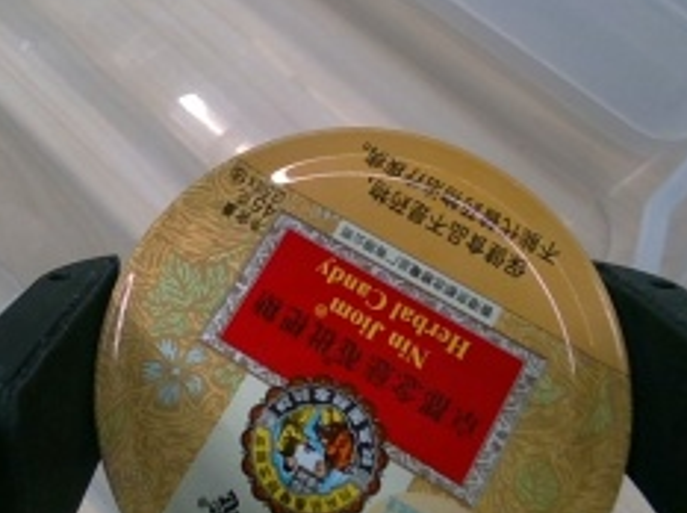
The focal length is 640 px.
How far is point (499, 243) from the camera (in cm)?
8.1
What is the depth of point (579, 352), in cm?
7.9
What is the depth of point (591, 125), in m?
0.255
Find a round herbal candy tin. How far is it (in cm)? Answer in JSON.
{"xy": [361, 375], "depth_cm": 7.9}
